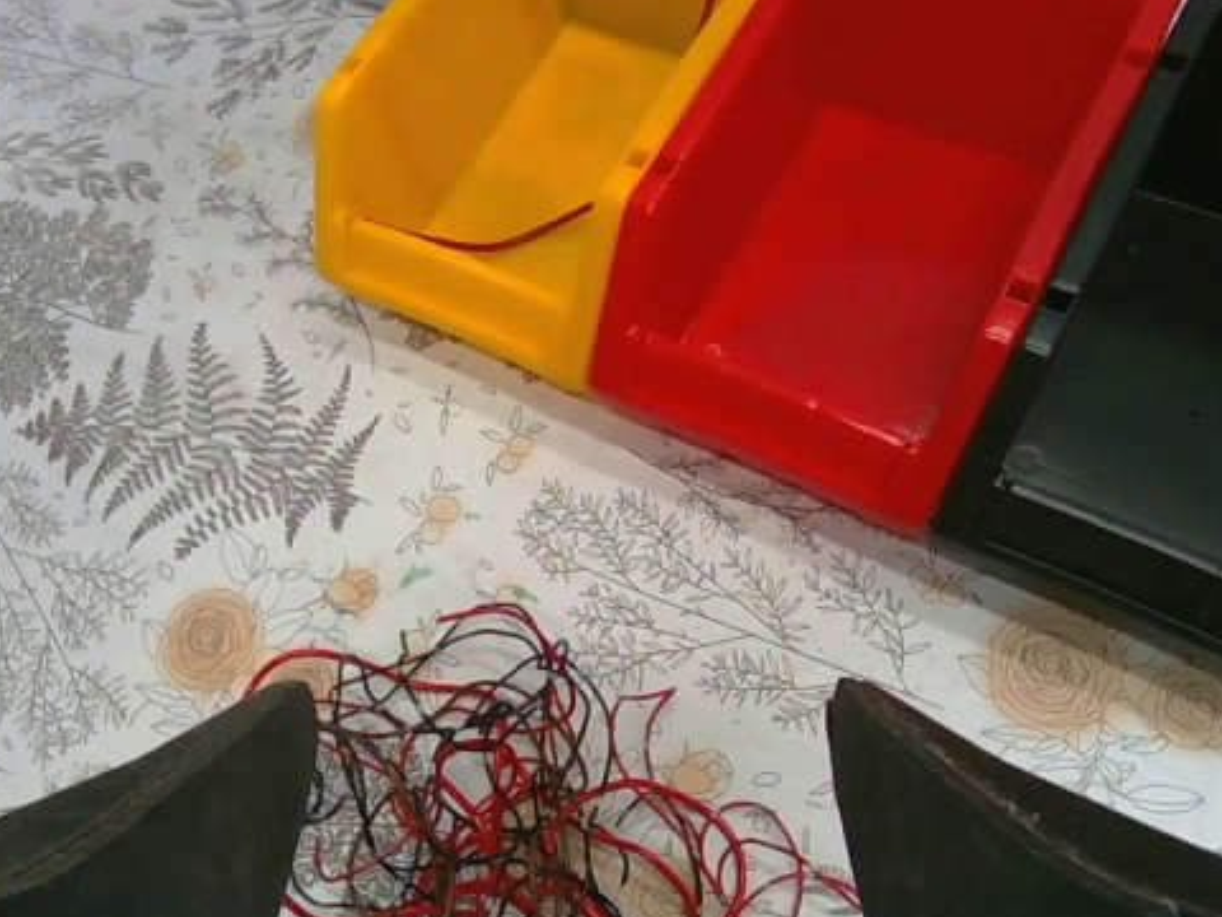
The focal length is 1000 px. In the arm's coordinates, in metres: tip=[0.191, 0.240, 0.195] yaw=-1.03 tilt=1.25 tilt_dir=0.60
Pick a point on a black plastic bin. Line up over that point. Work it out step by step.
Black plastic bin: at (1174, 467)
Going straight down, the gripper lands at: (680, 846)
Gap right in the image ≈ 0.167 m
Gap up in the image ≈ 0.118 m
Image right, in the arm's axes = (cos(yaw), sin(yaw)) = (cos(-1.03), sin(-1.03)) = (0.515, -0.857)
Image up, in the arm's axes = (-sin(yaw), cos(yaw)) = (0.857, 0.515)
Move = gap right * image right + gap up * image up = 0.167 * (0.515, -0.857) + 0.118 * (0.857, 0.515) = (0.187, -0.082) m
Goal = tip + move = (0.191, 0.240) + (0.187, -0.082) = (0.378, 0.158) m
Length of the move = sqrt(0.187^2 + (-0.082)^2) = 0.204 m
Lined up to begin with (within 0.02 m)? 0.204 >= 0.02, so no
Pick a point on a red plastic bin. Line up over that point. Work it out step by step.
Red plastic bin: at (851, 217)
Going straight down, the gripper lands at: (680, 846)
Gap right in the image ≈ 0.074 m
Gap up in the image ≈ 0.230 m
Image right, in the arm's axes = (cos(yaw), sin(yaw)) = (cos(-1.03), sin(-1.03)) = (0.515, -0.857)
Image up, in the arm's axes = (-sin(yaw), cos(yaw)) = (0.857, 0.515)
Move = gap right * image right + gap up * image up = 0.074 * (0.515, -0.857) + 0.230 * (0.857, 0.515) = (0.235, 0.055) m
Goal = tip + move = (0.191, 0.240) + (0.235, 0.055) = (0.426, 0.295) m
Length of the move = sqrt(0.235^2 + 0.055^2) = 0.241 m
Lined up to begin with (within 0.02 m)? 0.241 >= 0.02, so no
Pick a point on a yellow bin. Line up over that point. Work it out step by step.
Yellow bin: at (512, 95)
Going straight down, the gripper lands at: (680, 846)
Gap right in the image ≈ -0.059 m
Gap up in the image ≈ 0.308 m
Image right, in the arm's axes = (cos(yaw), sin(yaw)) = (cos(-1.03), sin(-1.03)) = (0.515, -0.857)
Image up, in the arm's axes = (-sin(yaw), cos(yaw)) = (0.857, 0.515)
Move = gap right * image right + gap up * image up = -0.059 * (0.515, -0.857) + 0.308 * (0.857, 0.515) = (0.234, 0.209) m
Goal = tip + move = (0.191, 0.240) + (0.234, 0.209) = (0.425, 0.449) m
Length of the move = sqrt(0.234^2 + 0.209^2) = 0.314 m
Lined up to begin with (within 0.02 m)? 0.314 >= 0.02, so no
